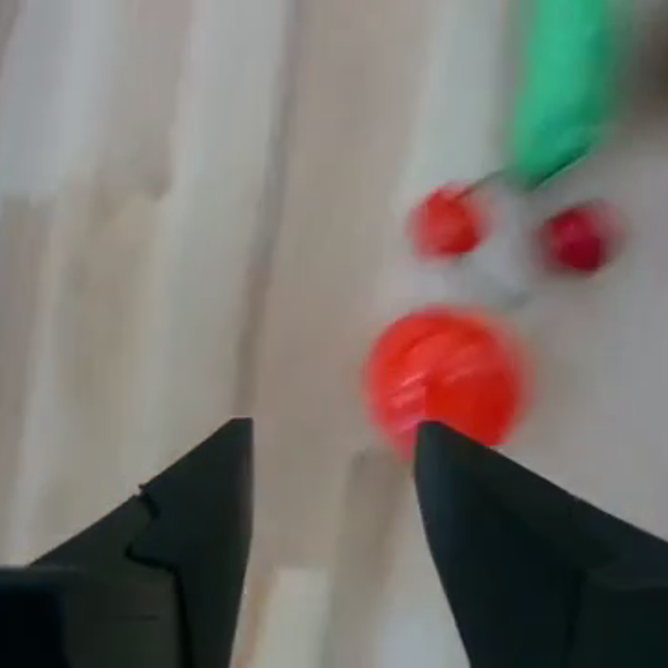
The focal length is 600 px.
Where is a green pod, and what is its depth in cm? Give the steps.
Location: (570, 49)
Endpoints: (517, 88), (613, 100)
Apparent span = √((613 − 517)² + (100 − 88)²) = 97 px
Real span ≈ 3.1 cm
Depth = focal length × real span ÷ apparent span = 600 × 3.1 ÷ 97 = 19.2 cm
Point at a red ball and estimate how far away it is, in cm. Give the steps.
Location: (579, 231)
Endpoints: (570, 209), (587, 273)
Apparent span = √((587 − 570)² + (273 − 209)²) = 66 px
Real span ≈ 2.3 cm
Depth = focal length × real span ÷ apparent span = 600 × 2.3 ÷ 66 = 20.9 cm
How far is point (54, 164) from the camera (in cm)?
22.6
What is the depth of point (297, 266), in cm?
22.9
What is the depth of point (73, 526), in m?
0.239
